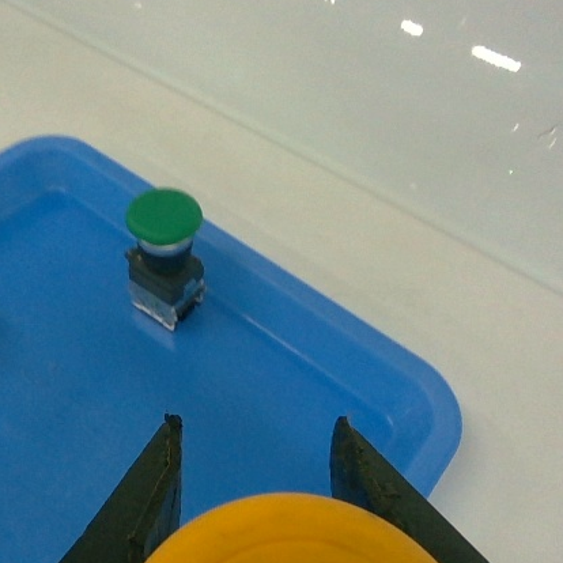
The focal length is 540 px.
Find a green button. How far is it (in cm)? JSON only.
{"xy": [165, 216], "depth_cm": 26.3}
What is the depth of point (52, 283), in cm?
33.2
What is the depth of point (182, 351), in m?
0.306
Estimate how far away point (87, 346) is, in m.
0.306
